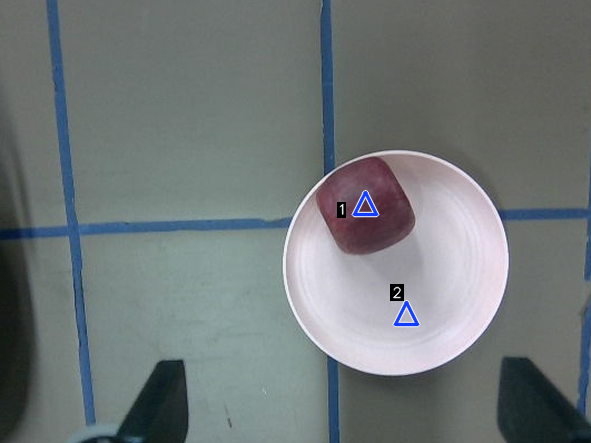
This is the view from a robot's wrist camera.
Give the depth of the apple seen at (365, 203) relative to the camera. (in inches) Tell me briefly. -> About 15.6 in.
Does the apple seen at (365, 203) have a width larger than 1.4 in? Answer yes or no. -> Yes
